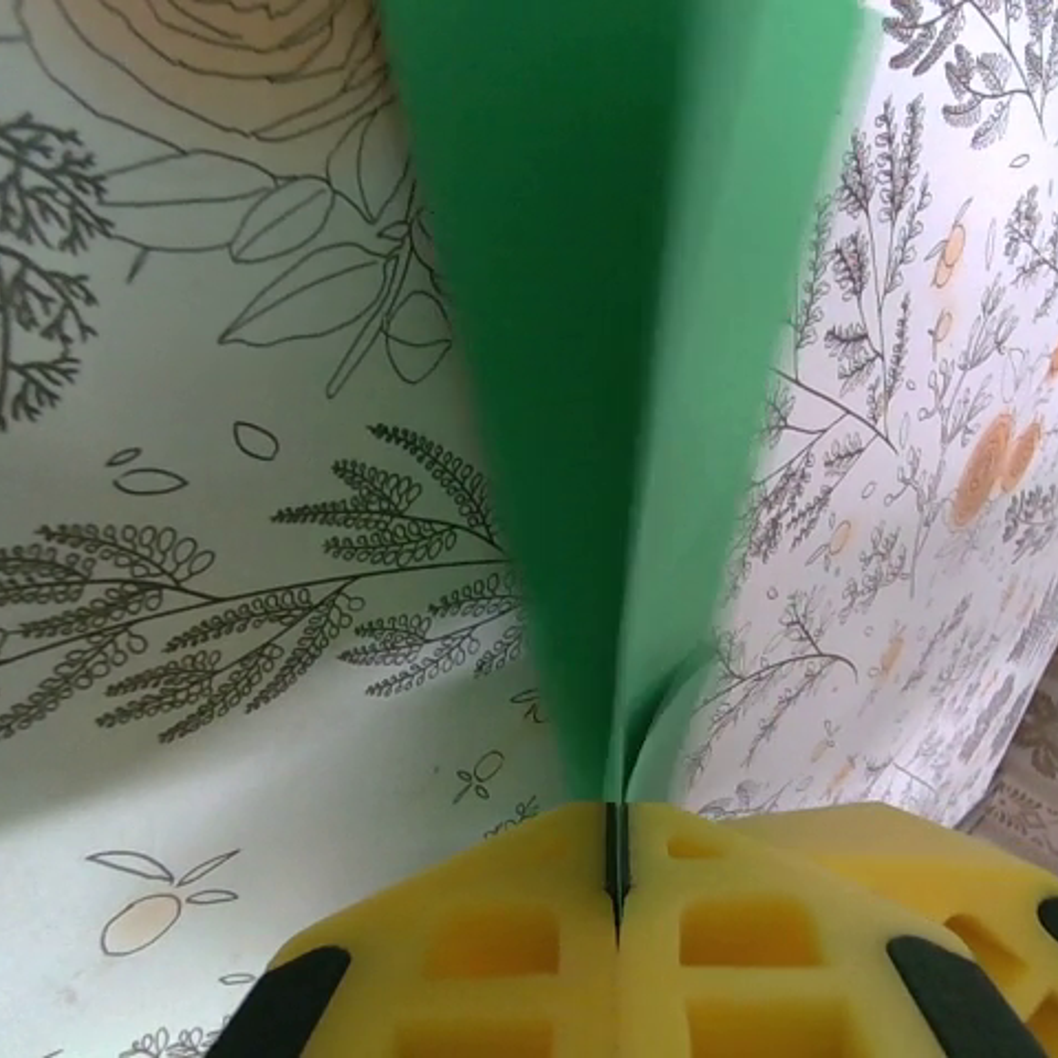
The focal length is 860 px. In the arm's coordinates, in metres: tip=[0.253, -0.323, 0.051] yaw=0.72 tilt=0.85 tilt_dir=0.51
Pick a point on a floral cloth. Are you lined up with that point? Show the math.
Floral cloth: at (212, 688)
Where the gripper would land if it went straight down: (409, 687)
Offset right in the picture ≈ -0.022 m
Offset up in the picture ≈ 0.017 m
Picture right, in the arm's axes = (cos(yaw), sin(yaw)) = (cos(0.72), sin(0.72)) = (0.752, 0.659)
Picture up, in the arm's axes = (-sin(yaw), cos(yaw)) = (-0.659, 0.752)
Move = offset right × picture right + offset up × picture up = -0.022 × (0.752, 0.659) + 0.017 × (-0.659, 0.752) = (-0.028, -0.002) m
Goal = tip + move = (0.253, -0.323) + (-0.028, -0.002) = (0.225, -0.325) m
Distance to move = √((-0.028)² + (-0.002)²) = 0.028 m
Lined up (within 0.02 m)? 0.028 ≥ 0.02, so no
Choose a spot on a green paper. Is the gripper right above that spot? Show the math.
Green paper: at (620, 153)
Where the gripper would land if it went straight down: (409, 687)
Offset right in the picture ≈ 0.039 m
Offset up in the picture ≈ 0.061 m
Picture right, in the arm's axes = (cos(yaw), sin(yaw)) = (cos(0.72), sin(0.72)) = (0.752, 0.659)
Picture up, in the arm's axes = (-sin(yaw), cos(yaw)) = (-0.659, 0.752)
Move = offset right × picture right + offset up × picture up = 0.039 × (0.752, 0.659) + 0.061 × (-0.659, 0.752) = (-0.011, 0.072) m
Goal = tip + move = (0.253, -0.323) + (-0.011, 0.072) = (0.242, -0.251) m
Distance to move = √((-0.011)² + 0.072²) = 0.073 m
Lined up (within 0.02 m)? 0.073 ≥ 0.02, so no
